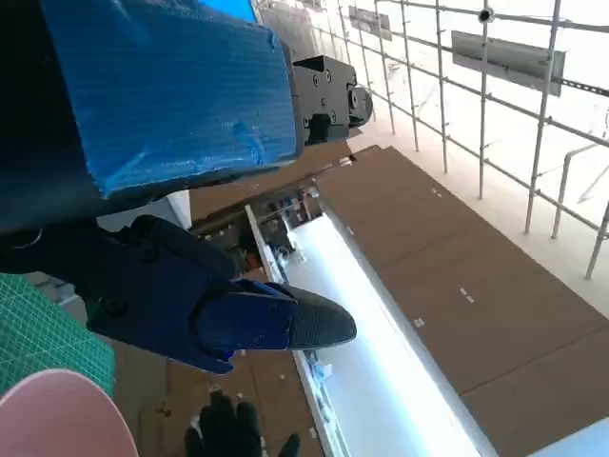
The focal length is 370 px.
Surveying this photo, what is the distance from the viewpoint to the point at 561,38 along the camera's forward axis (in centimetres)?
235.8

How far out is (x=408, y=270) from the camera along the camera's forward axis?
2577 millimetres

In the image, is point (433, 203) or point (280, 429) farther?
point (433, 203)

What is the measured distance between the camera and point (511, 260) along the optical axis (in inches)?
93.54

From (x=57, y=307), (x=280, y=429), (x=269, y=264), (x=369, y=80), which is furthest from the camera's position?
(x=369, y=80)

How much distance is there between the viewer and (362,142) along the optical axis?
15.648 ft

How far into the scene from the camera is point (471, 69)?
323.3 centimetres

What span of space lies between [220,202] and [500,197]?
2.918 metres

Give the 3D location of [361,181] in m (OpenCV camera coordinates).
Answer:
(0.563, -0.482, 3.644)

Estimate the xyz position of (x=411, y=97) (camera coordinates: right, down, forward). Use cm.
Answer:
(121.3, -149.2, 416.5)

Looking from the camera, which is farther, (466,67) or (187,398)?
(466,67)

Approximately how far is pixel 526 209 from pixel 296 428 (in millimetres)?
2702

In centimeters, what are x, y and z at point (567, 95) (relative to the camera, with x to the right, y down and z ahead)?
(179.8, -92.0, 251.3)

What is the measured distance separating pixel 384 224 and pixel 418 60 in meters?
2.042

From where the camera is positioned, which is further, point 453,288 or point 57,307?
point 453,288

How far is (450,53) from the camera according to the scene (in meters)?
3.433

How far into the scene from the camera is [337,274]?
9.726 ft

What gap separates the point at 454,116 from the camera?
3.755 metres

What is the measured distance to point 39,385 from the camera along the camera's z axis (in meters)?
0.294

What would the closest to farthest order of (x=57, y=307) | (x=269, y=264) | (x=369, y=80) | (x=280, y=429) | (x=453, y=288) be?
(x=57, y=307) < (x=280, y=429) < (x=453, y=288) < (x=269, y=264) < (x=369, y=80)

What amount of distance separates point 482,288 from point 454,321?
30.1cm

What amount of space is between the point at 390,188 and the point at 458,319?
153.9cm

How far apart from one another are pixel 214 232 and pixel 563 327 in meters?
2.722
